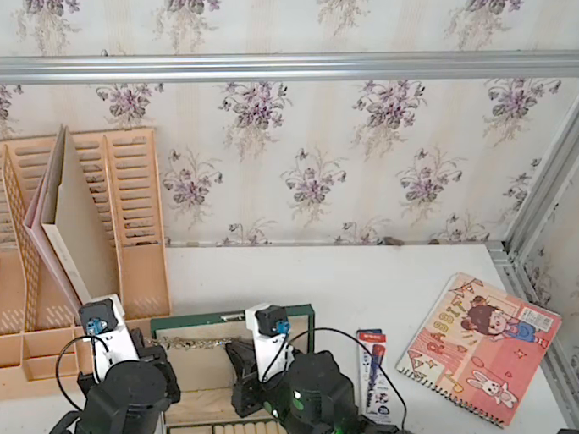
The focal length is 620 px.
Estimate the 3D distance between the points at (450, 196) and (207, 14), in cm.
59.2
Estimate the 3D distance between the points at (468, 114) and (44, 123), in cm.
72.9
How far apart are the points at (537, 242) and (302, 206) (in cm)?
47.4
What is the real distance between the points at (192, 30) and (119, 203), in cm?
32.5
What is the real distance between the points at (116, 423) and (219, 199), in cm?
72.9
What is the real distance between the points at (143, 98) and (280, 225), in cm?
37.3
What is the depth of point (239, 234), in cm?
125.0
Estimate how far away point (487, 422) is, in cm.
98.4
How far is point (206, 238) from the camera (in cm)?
126.7
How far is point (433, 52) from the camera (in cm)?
99.1
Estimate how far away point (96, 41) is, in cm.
97.0
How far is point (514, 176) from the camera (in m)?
1.17
